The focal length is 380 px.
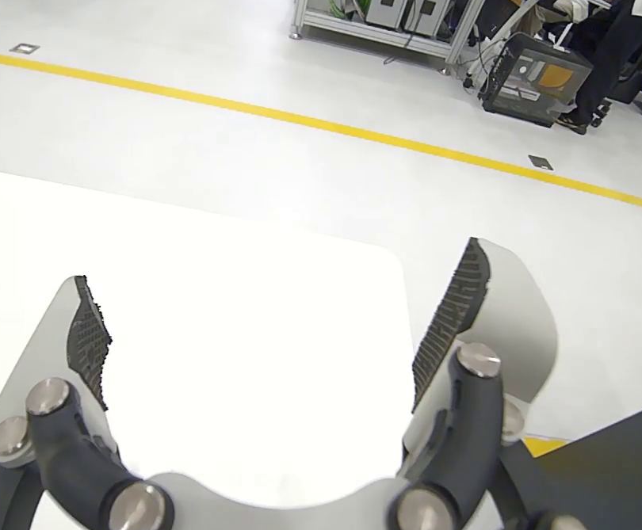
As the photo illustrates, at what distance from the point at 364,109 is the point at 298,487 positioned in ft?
6.987

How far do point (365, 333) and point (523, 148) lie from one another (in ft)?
7.575

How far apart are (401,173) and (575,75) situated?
5.025 ft

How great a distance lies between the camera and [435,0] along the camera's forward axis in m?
2.460

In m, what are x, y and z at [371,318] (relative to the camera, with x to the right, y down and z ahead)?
(0.048, 0.055, 0.401)

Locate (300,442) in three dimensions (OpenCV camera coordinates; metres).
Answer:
(-0.019, 0.142, 0.305)

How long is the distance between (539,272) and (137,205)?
1583 mm

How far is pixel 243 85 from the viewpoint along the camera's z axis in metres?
2.024

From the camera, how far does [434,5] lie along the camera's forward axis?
2482 millimetres

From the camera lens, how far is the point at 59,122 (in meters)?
1.533

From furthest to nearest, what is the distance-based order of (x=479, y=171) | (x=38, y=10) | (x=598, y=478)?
(x=38, y=10)
(x=479, y=171)
(x=598, y=478)

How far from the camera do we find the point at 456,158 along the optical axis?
2.004 metres

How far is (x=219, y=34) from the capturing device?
7.898 ft

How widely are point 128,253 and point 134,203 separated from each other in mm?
79

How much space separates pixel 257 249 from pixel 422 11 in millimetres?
2751

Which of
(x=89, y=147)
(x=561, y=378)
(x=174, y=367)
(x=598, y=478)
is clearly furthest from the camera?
(x=89, y=147)

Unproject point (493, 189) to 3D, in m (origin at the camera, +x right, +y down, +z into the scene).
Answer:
(0.822, -0.364, 1.891)

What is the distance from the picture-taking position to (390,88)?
2391mm

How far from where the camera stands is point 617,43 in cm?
224.1

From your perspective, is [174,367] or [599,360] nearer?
[174,367]

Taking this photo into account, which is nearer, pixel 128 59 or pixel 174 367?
pixel 174 367

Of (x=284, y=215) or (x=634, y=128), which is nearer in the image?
(x=284, y=215)

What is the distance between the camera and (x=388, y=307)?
1.361 ft
